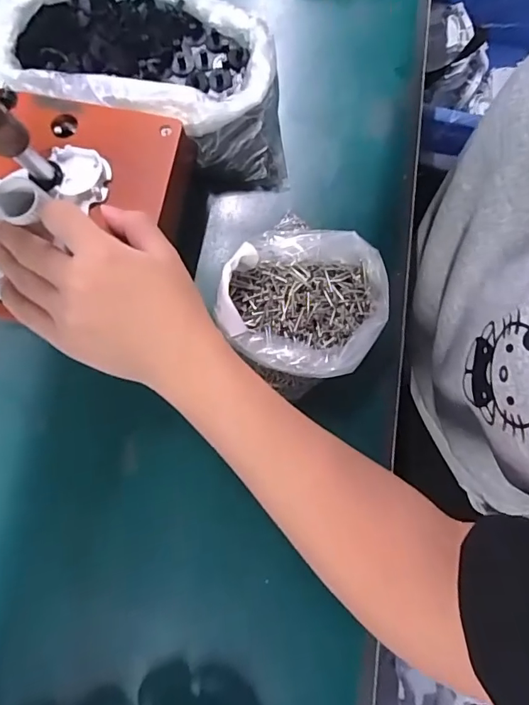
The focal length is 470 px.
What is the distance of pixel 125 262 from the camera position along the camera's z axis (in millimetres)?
268

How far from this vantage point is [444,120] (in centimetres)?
52.9

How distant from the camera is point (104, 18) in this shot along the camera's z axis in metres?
0.372

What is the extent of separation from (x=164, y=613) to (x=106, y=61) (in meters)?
0.414

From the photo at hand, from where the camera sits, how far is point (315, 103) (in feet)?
1.222

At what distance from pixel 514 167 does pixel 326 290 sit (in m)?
0.138

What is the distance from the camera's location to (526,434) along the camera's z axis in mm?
235

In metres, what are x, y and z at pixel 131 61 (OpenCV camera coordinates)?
(-0.108, -0.245, 0.371)

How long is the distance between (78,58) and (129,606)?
40.8 cm

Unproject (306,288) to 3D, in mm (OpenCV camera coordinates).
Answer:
(31, -50, 323)

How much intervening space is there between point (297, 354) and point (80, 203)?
0.169m

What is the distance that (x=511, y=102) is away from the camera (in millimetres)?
245

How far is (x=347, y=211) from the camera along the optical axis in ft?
1.240

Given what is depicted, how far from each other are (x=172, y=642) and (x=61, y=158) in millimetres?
331

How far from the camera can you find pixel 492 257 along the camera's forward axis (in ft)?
0.939

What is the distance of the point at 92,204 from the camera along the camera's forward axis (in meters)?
0.304

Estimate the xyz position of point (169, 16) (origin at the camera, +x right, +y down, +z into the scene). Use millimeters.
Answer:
(-79, -291, 375)
